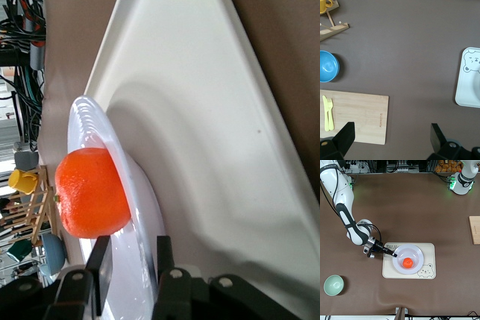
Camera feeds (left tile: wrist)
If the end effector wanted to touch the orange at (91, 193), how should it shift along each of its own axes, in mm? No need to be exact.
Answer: left by 31 mm, then up by 23 mm, then forward by 37 mm
